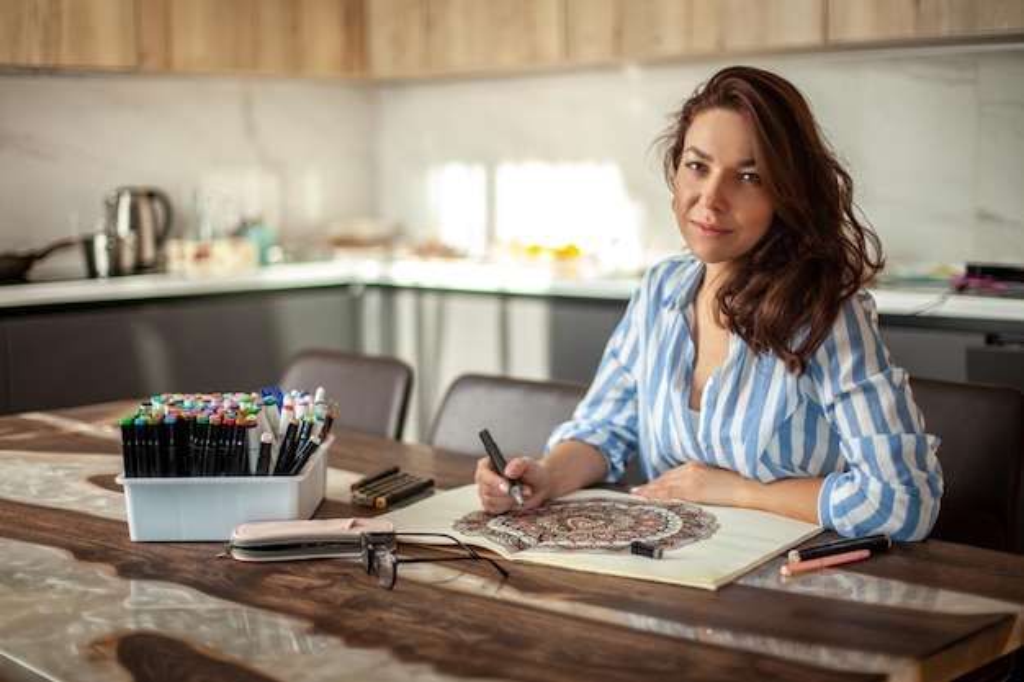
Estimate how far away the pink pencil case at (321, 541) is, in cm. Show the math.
Edge pixels: (228, 542), (395, 536)
Actual span across the view: about 20.0 cm
Span in pixels = sqrt((395 - 228)^2 + (542 - 536)^2) = 167 px
Focal length: about 1340 px
Distance = focal length * actual span / span in pixels = 1340 * 20.0 / 167 = 160.5 cm
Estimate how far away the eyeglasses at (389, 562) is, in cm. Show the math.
Edge pixels: (362, 564), (501, 565)
Actual span across the view: about 16.1 cm
Span in pixels = sqrt((501 - 362)^2 + (565 - 564)^2) = 139 px
Distance = focal length * actual span / span in pixels = 1340 * 16.1 / 139 = 155.2 cm
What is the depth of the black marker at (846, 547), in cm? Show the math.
Edge pixels: (787, 554), (892, 542)
Actual span across the view: about 12.4 cm
Span in pixels = sqrt((892 - 787)^2 + (554 - 542)^2) = 106 px
Distance = focal length * actual span / span in pixels = 1340 * 12.4 / 106 = 156.8 cm
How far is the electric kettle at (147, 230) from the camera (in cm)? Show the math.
Edge pixels: (139, 186), (139, 271)
Actual span across the view: about 29.0 cm
Span in pixels = 271 - 186 = 85 px
Distance = focal length * actual span / span in pixels = 1340 * 29.0 / 85 = 457.2 cm
